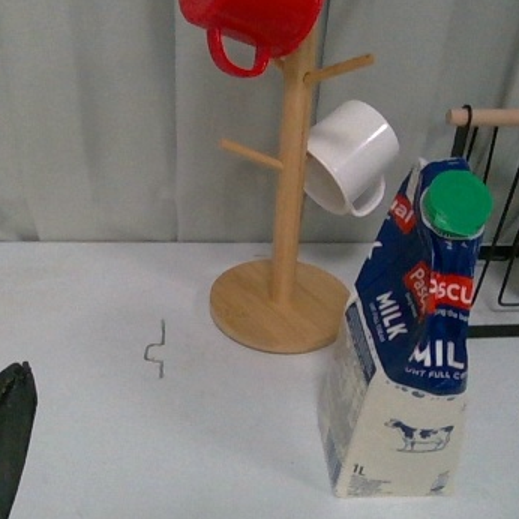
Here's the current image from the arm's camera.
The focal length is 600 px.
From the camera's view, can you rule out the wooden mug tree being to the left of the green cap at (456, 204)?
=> no
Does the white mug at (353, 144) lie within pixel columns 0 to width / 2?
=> no
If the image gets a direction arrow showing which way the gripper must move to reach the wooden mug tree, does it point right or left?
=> right
